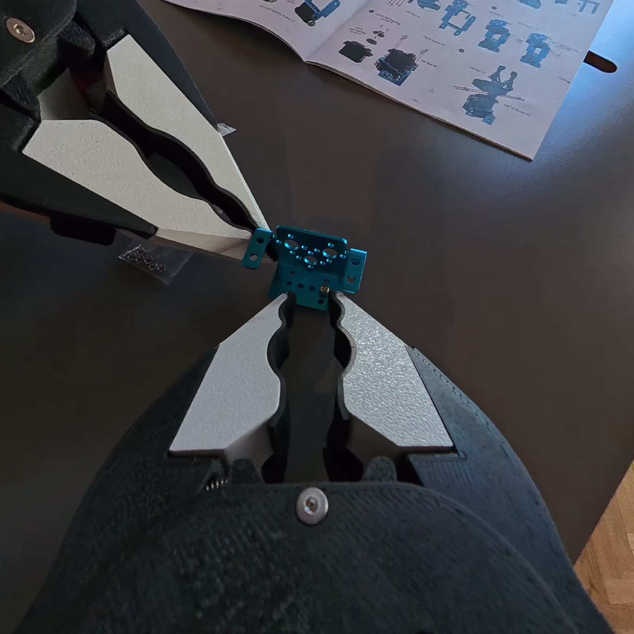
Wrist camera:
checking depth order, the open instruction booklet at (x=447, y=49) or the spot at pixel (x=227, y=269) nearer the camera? spot at pixel (x=227, y=269)
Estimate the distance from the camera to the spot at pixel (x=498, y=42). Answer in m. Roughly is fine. 0.26
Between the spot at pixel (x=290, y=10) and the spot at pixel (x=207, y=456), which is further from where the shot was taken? spot at pixel (x=290, y=10)
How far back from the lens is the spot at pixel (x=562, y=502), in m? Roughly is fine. 0.13
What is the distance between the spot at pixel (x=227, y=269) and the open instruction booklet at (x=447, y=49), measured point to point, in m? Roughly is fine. 0.29
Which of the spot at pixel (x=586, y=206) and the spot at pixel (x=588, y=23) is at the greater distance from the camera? spot at pixel (x=588, y=23)
